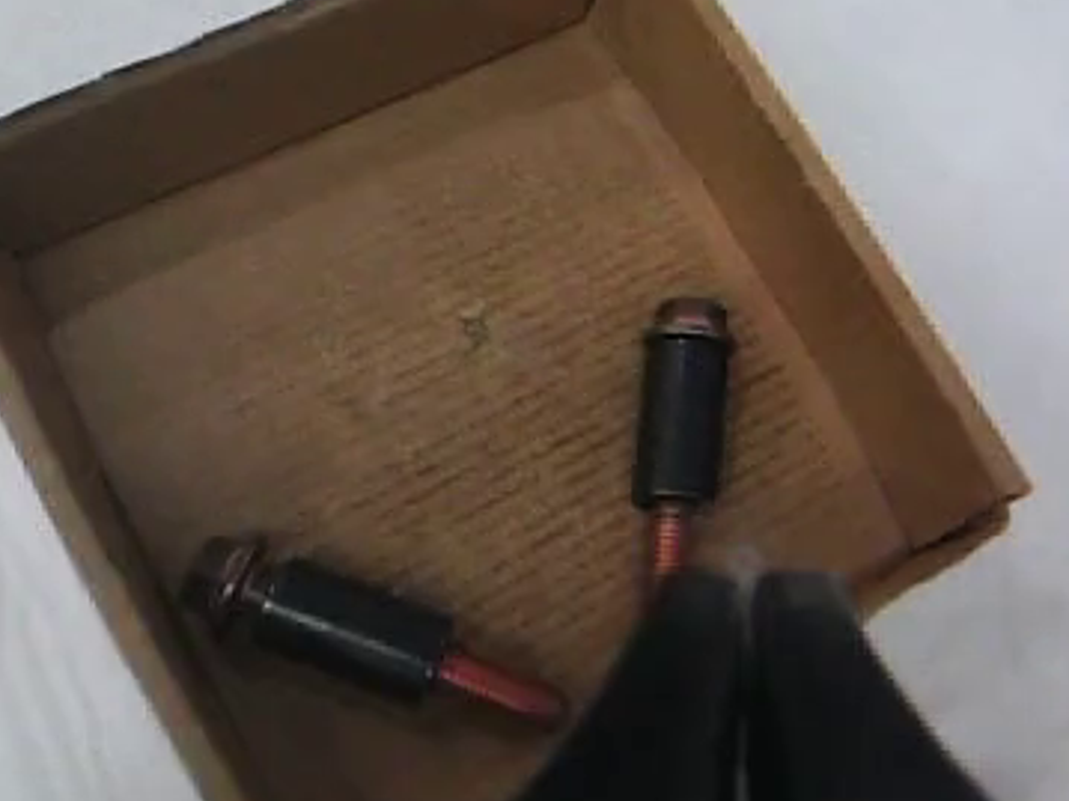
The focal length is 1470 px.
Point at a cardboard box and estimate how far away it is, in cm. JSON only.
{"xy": [314, 278], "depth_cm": 30.8}
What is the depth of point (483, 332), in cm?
31.2
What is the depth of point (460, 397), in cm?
30.6
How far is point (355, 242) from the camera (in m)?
0.313
